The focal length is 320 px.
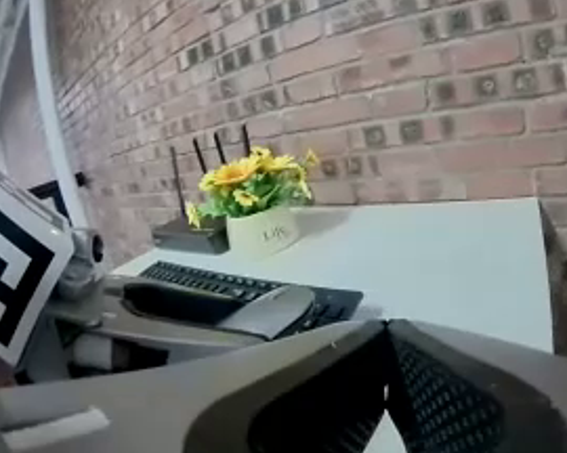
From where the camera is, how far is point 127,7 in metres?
0.999

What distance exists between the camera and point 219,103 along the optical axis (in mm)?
841

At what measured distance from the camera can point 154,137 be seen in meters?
1.132

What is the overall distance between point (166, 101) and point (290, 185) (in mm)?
687

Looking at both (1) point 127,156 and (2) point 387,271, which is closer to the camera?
(2) point 387,271

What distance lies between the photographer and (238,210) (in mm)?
569

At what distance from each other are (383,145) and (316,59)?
0.758 feet

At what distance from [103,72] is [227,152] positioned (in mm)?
851

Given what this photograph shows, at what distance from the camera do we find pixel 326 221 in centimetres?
64.2

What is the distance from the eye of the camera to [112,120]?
133.6 centimetres

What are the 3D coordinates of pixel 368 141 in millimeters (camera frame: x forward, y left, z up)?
(598, -164, 168)

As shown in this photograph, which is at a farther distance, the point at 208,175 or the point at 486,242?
the point at 208,175

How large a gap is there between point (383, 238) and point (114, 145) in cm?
134.4

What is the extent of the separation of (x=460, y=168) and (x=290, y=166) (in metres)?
0.308

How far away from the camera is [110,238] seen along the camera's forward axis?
6.255ft

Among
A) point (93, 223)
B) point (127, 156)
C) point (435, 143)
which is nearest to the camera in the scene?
point (435, 143)

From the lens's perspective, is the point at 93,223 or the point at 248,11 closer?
the point at 248,11

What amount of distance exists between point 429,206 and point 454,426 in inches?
21.41

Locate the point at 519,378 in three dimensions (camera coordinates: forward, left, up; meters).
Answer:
(0.055, -0.048, -0.036)

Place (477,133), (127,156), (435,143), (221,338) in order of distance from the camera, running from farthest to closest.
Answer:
(127,156) > (435,143) > (477,133) > (221,338)

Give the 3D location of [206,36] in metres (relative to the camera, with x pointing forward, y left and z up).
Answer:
(0.780, 0.231, 0.491)

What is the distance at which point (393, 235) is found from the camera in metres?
0.489

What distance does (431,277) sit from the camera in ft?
1.163
